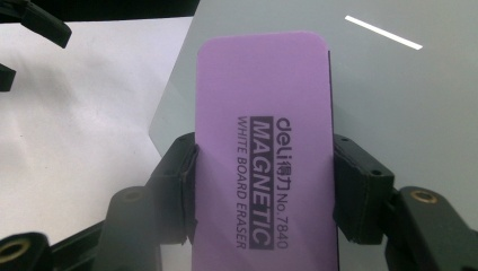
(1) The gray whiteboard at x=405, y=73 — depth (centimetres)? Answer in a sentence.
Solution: Measured from the camera, the gray whiteboard at x=405, y=73 is 10.4 cm away.
